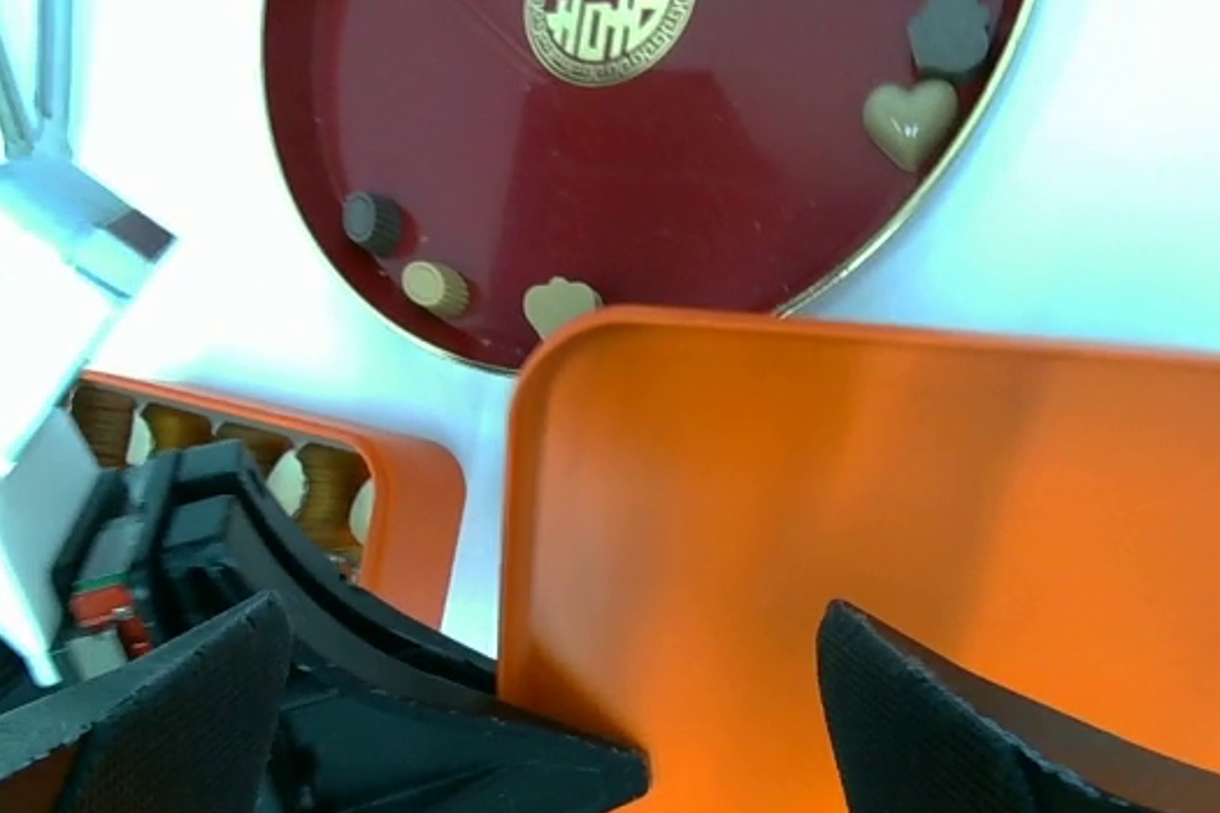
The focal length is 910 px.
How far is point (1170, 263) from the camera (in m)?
0.275
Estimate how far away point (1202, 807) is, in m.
0.067
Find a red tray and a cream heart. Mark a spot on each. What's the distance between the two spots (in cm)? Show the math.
Red tray: at (714, 182), depth ≈ 32.7 cm
Cream heart: at (912, 124), depth ≈ 29.1 cm
Gap in the image plane ≈ 5.8 cm
Depth gap = 32.7 − 29.1 = 3.6 cm
Straight-line distance = √(gap in the image plane² + depth gap²) = √(5.8² + 3.6²) = 6.8 cm
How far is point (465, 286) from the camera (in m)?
0.367
